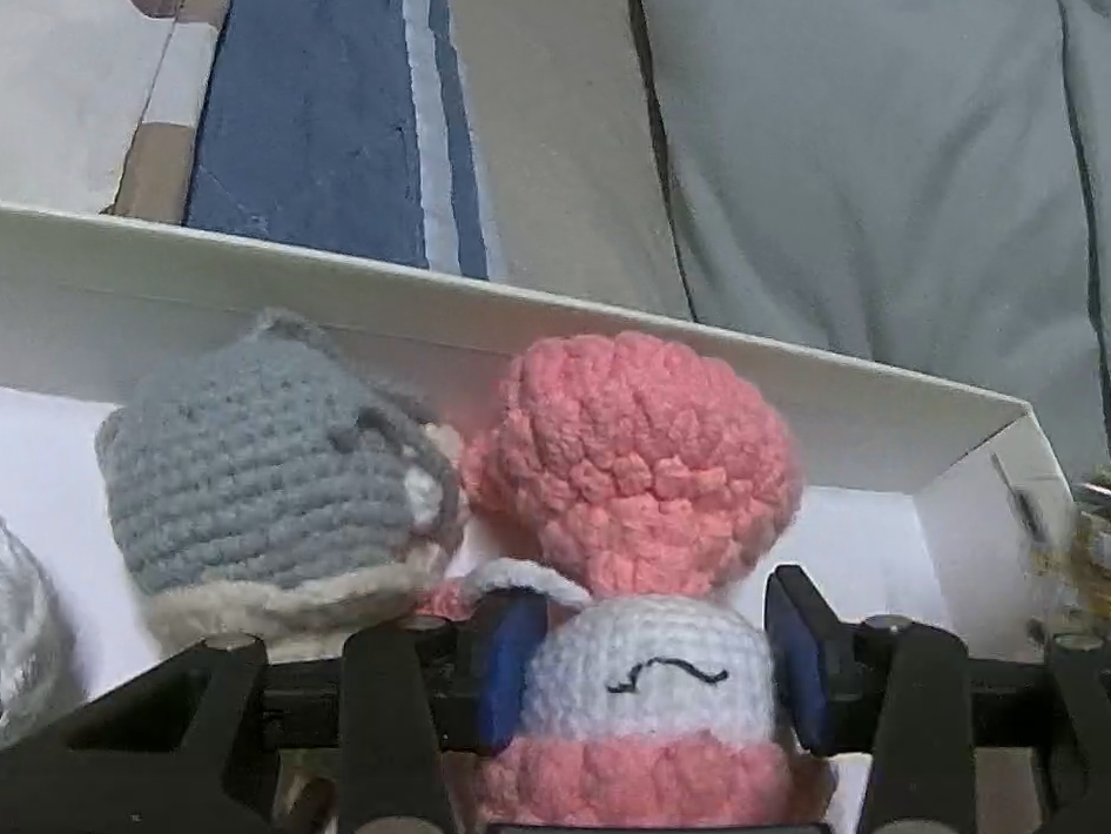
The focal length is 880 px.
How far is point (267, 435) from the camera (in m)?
0.118
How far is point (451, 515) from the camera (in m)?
0.135
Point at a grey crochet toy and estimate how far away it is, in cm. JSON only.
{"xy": [283, 502], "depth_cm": 11.6}
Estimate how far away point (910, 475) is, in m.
0.246
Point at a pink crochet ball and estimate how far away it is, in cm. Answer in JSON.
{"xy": [648, 470], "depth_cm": 13.8}
